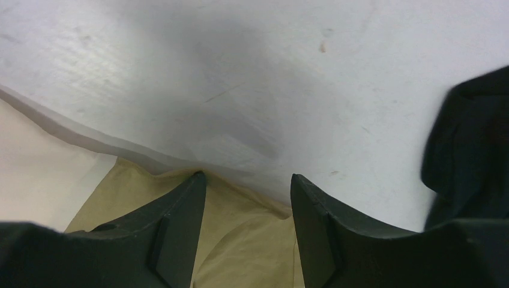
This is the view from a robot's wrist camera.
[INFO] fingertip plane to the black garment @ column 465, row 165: 2.8 cm
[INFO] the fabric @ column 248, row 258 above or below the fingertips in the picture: Below
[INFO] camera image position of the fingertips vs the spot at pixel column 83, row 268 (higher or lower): Higher
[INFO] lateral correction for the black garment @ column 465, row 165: Right by 16.1 cm
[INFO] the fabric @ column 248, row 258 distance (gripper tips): 8.2 cm
